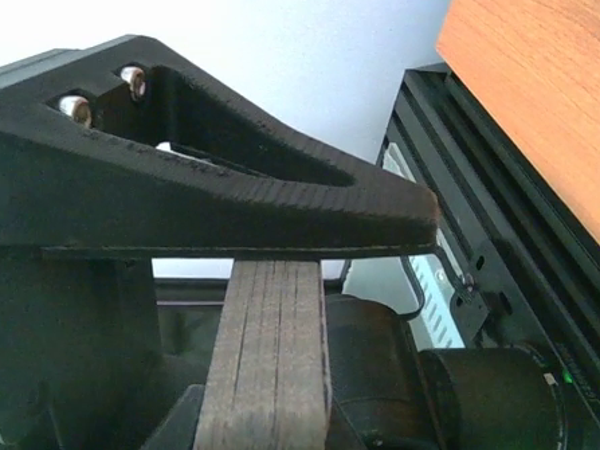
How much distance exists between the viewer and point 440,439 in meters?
0.230

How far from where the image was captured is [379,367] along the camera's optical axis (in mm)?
230

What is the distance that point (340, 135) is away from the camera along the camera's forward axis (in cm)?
52.2

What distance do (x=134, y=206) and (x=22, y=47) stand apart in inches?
16.93

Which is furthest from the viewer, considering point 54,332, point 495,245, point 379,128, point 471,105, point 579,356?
point 379,128

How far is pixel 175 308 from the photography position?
0.583m

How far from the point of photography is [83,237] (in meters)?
0.074

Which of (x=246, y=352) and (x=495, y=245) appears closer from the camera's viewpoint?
(x=246, y=352)

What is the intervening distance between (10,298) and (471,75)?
0.336m

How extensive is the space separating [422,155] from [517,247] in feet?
0.484

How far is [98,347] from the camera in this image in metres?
0.121

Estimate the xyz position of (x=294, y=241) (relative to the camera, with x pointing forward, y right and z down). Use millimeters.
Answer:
(81, -1, 2)

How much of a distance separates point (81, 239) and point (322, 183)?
4.8 cm

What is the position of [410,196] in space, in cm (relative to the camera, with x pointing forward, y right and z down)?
(9.8, 2.0, -0.5)

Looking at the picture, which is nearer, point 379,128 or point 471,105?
point 471,105

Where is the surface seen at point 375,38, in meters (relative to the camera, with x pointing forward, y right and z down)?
(0.460, 0.064, -0.160)

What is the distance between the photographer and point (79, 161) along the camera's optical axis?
0.071 metres

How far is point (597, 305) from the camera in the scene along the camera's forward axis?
256 mm

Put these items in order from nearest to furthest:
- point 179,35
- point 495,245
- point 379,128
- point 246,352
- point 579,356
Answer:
point 246,352, point 579,356, point 495,245, point 179,35, point 379,128

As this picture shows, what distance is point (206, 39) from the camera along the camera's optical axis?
17.35 inches

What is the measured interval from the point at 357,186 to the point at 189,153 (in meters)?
0.041

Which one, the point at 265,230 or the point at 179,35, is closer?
the point at 265,230
